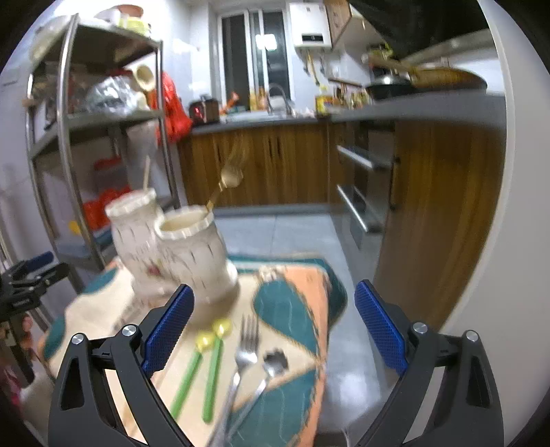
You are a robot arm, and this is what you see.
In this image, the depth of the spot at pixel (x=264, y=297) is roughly 283 mm.
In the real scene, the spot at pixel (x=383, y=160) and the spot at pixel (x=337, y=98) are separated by 1423 mm, point to point.
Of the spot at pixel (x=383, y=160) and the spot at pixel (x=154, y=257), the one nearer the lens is the spot at pixel (x=154, y=257).
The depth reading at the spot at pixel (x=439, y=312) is 279 mm.
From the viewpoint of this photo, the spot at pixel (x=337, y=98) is 1579 mm away.
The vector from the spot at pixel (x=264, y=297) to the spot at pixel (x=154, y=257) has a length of 159 mm.
